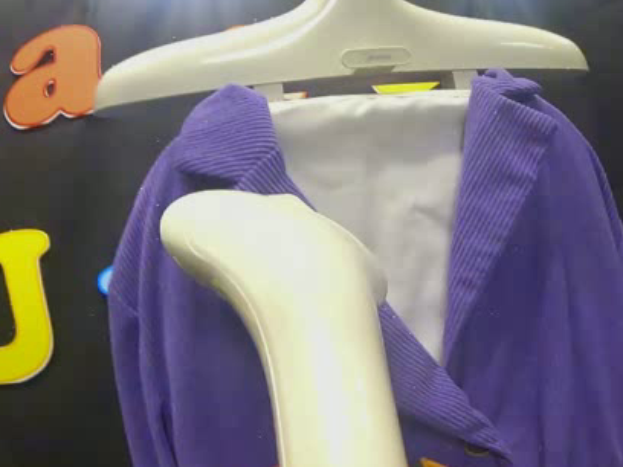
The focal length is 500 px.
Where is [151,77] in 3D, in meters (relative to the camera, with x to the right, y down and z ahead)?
(-0.111, -0.123, 0.317)

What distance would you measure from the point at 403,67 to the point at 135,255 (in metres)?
0.23

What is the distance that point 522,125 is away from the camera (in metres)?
0.29

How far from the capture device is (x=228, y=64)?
0.32 metres

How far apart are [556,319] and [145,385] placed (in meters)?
0.26

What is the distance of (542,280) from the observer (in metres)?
0.29

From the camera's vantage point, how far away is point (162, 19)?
89.7 cm

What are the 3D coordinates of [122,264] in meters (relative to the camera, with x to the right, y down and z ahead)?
(-0.116, 0.021, 0.293)

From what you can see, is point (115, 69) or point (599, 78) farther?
point (599, 78)

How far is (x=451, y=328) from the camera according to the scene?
0.936ft

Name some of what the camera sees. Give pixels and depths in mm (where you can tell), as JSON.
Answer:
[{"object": "hanging purple corduroy jacket", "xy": [539, 325], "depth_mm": 291}, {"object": "cream plastic garment steamer", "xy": [327, 415]}]

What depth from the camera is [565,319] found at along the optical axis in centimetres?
29.2

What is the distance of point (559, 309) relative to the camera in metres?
0.29

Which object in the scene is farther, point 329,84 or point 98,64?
point 98,64

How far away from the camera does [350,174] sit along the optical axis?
31.0 cm

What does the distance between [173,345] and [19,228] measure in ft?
2.24

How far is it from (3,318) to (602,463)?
34.91 inches

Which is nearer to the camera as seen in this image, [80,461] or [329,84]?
[329,84]
